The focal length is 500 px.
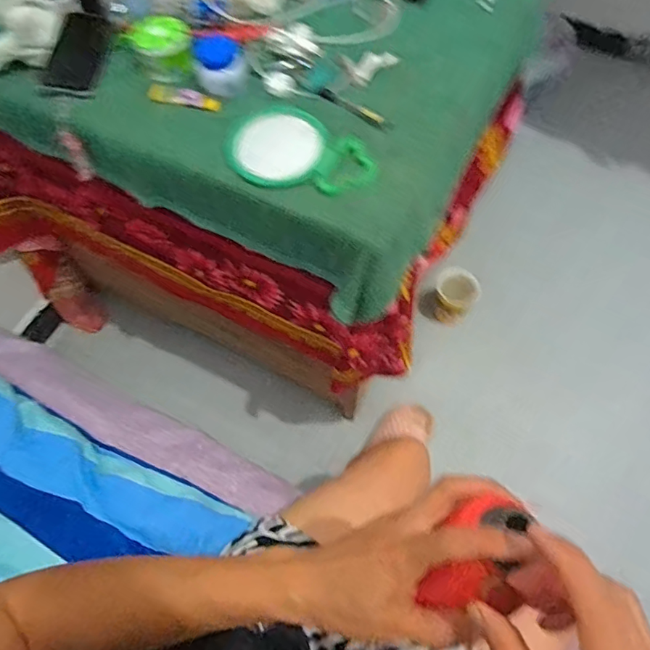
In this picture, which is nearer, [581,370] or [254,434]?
[254,434]

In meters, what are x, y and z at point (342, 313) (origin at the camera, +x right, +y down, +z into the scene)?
(0.022, -0.014, 0.625)

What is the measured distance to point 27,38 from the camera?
66.6cm

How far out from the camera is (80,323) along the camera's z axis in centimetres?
131.3

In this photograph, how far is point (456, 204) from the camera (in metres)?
0.91

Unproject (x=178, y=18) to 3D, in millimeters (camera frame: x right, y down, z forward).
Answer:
(-204, -428, 691)

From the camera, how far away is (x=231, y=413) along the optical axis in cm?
123.1

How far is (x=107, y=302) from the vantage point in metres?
1.31

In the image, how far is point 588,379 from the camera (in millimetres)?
1722

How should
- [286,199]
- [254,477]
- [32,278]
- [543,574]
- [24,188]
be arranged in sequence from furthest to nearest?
[32,278] > [24,188] > [254,477] > [286,199] > [543,574]

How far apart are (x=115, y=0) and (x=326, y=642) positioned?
821 millimetres

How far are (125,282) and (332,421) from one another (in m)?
0.65

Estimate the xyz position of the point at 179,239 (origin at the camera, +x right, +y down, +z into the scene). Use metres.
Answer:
(-0.235, -0.139, 0.801)

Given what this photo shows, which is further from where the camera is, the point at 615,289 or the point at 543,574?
the point at 615,289

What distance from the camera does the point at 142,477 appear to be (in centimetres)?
61.9

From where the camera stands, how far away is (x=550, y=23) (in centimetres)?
149.8

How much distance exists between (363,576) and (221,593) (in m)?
0.09

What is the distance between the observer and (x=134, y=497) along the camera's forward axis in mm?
598

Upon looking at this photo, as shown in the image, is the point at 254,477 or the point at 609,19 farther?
the point at 609,19

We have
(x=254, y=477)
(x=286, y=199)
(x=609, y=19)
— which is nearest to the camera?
(x=286, y=199)

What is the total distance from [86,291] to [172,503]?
863 mm

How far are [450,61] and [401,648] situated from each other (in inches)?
28.47

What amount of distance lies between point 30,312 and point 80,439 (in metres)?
0.72
